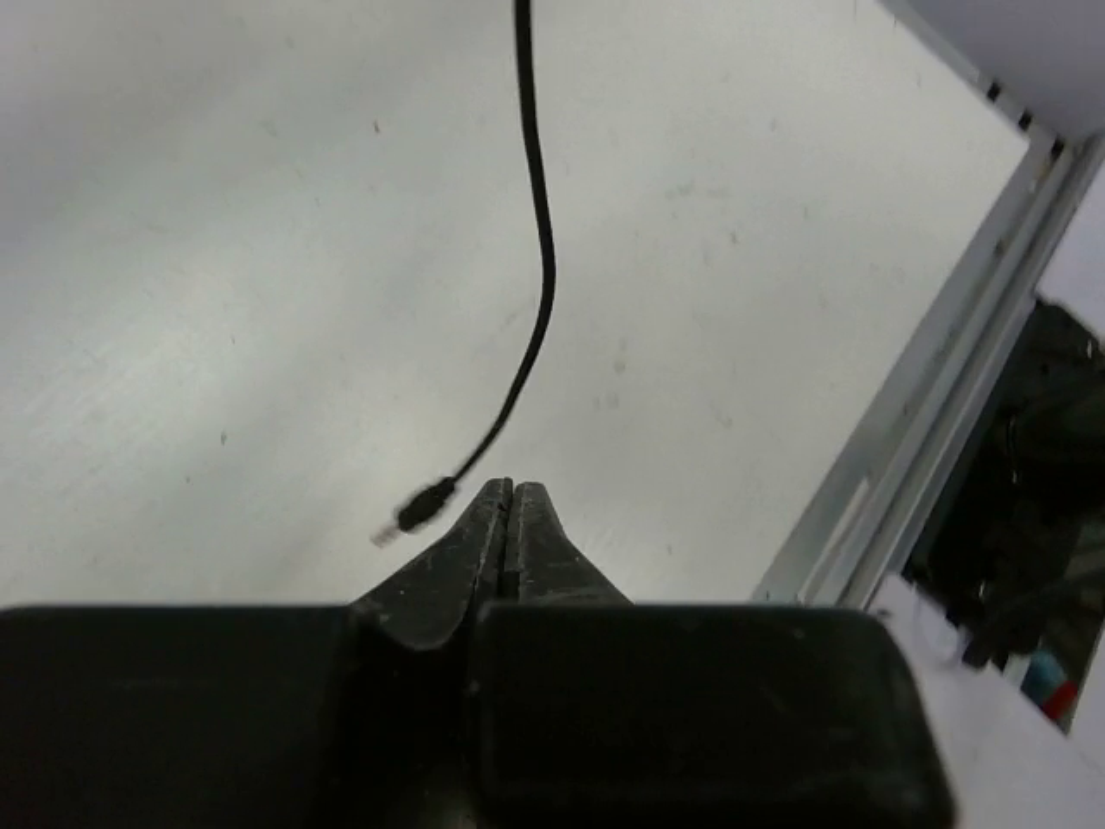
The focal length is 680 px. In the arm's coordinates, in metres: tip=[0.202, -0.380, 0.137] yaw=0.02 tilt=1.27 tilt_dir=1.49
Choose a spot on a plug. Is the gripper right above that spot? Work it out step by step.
Plug: at (420, 508)
Where the gripper would land: (432, 572)
Gap right in the picture: about -0.007 m
Gap up in the picture: about 0.024 m
Picture right, in the arm's axes = (cos(yaw), sin(yaw)) = (cos(0.02), sin(0.02)) = (1.000, 0.020)
Picture up, in the arm's axes = (-sin(yaw), cos(yaw)) = (-0.020, 1.000)
Move = gap right * picture right + gap up * picture up = -0.007 * (1.000, 0.020) + 0.024 * (-0.020, 1.000) = (-0.007, 0.024) m
Target = tip + move = (0.202, -0.380) + (-0.007, 0.024) = (0.195, -0.356) m
Length of the move = sqrt((-0.007)^2 + 0.024^2) = 0.025 m
Lined up (within 0.02 m)? 0.025 >= 0.02, so no
